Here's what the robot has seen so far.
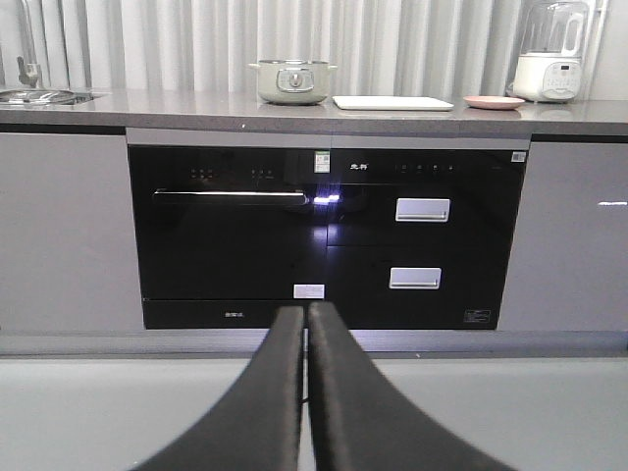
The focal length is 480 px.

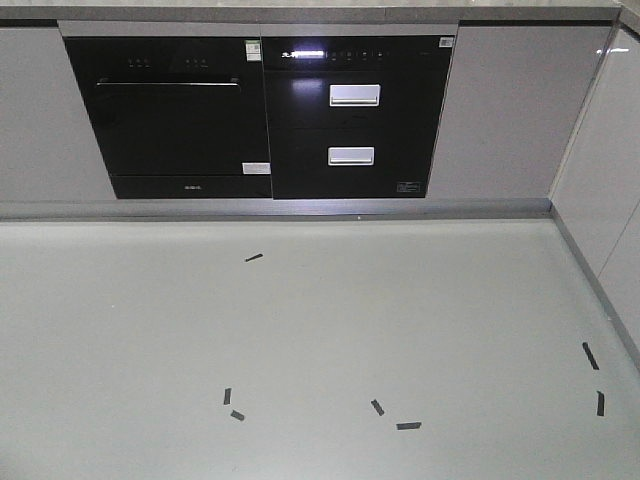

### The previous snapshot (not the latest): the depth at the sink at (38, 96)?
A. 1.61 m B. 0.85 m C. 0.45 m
A

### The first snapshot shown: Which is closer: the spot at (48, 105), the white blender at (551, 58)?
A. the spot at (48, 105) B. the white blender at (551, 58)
A

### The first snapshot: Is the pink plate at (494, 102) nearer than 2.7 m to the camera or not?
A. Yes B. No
A

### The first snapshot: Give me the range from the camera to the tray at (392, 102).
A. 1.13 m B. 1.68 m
B

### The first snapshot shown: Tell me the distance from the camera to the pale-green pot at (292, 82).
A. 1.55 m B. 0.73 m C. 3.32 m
A

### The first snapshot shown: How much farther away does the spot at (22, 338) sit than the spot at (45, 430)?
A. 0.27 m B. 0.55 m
A

